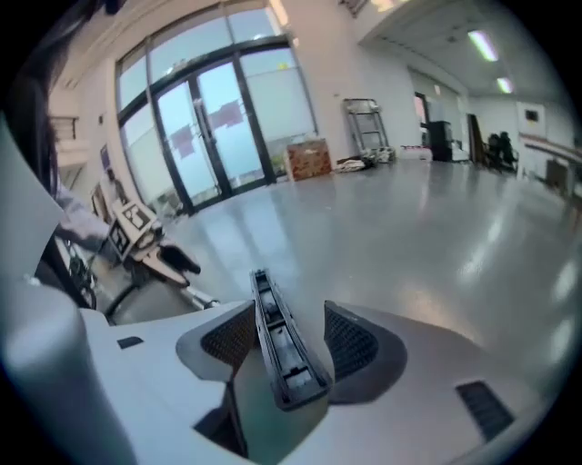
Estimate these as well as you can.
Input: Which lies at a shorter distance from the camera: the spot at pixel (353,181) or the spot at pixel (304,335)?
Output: The nearer one is the spot at pixel (304,335).
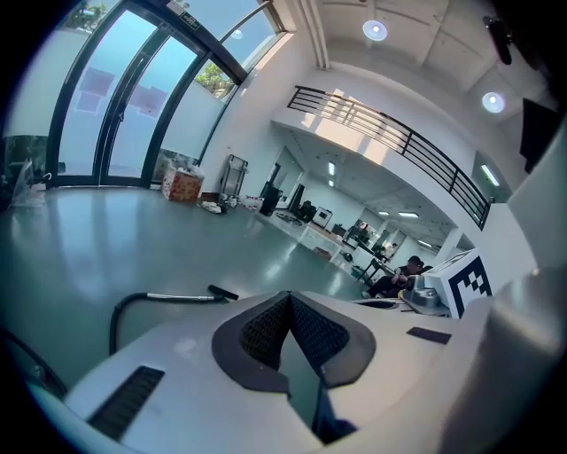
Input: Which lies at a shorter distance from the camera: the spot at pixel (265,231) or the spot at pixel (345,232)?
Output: The nearer one is the spot at pixel (265,231).
